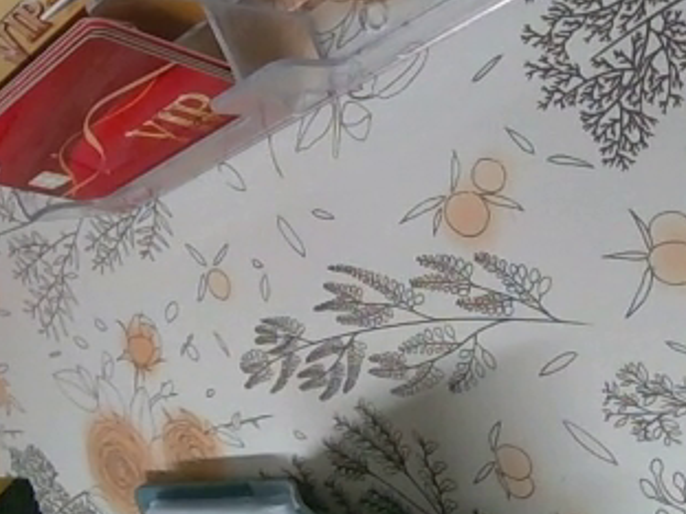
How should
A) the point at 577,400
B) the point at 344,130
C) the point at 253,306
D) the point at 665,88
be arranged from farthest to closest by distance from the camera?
the point at 253,306 → the point at 344,130 → the point at 577,400 → the point at 665,88

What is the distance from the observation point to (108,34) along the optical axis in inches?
7.04

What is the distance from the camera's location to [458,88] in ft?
0.61

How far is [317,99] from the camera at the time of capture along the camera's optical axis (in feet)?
0.69

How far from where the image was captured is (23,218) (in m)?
0.31

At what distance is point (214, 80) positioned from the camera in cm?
19.6

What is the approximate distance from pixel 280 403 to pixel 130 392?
0.230 ft

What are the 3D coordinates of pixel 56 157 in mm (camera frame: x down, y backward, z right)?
(-26, -224, -73)

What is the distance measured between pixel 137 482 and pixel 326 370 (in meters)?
0.11

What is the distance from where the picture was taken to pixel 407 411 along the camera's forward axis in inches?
8.70

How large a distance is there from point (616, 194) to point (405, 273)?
0.06 m

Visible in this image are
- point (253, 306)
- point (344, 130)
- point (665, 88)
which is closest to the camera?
point (665, 88)

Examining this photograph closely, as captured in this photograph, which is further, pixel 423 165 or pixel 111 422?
pixel 111 422

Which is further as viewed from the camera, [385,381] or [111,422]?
[111,422]

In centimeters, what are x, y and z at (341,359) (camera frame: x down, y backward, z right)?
(2.7, -23.1, 0.0)

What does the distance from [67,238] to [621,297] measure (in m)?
0.19

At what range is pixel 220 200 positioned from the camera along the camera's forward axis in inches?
9.59

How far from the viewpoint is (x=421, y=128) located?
19.4 centimetres

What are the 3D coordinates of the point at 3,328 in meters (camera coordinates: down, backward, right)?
(0.027, -0.341, -0.130)

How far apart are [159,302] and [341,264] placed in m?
0.08

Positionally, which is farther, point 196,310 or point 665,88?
point 196,310

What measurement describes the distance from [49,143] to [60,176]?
0.059 ft

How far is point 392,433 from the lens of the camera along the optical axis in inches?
8.91
